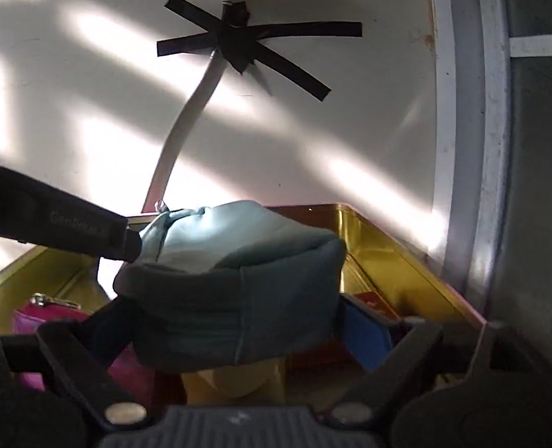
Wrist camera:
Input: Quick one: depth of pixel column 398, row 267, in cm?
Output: 28.3 centimeters
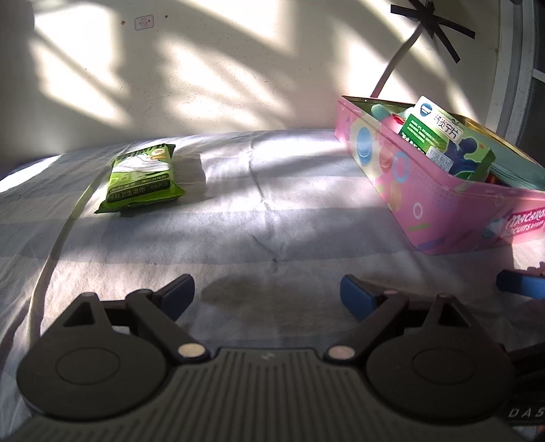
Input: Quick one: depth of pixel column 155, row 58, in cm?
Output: 32.9 centimeters
